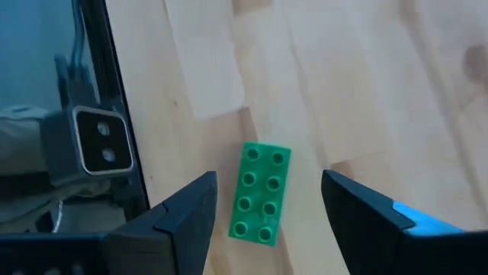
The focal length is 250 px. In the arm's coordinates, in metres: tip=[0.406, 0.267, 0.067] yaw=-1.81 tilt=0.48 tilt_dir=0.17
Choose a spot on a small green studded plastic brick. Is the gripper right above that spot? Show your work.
Small green studded plastic brick: at (259, 193)
Where the gripper would land: (281, 173)
Offset right in the picture ≈ -0.013 m
Offset up in the picture ≈ -0.013 m
Picture right, in the arm's axes = (cos(yaw), sin(yaw)) = (cos(-1.81), sin(-1.81)) = (-0.237, -0.972)
Picture up, in the arm's axes = (-sin(yaw), cos(yaw)) = (0.972, -0.237)
Move = offset right × picture right + offset up × picture up = -0.013 × (-0.237, -0.972) + (-0.013) × (0.972, -0.237) = (-0.010, 0.016) m
Target = tip + move = (0.406, 0.267) + (-0.010, 0.016) = (0.396, 0.283) m
Length of the move = √((-0.010)² + 0.016²) = 0.019 m
Lined up (within 0.02 m)? 0.019 < 0.02, so yes
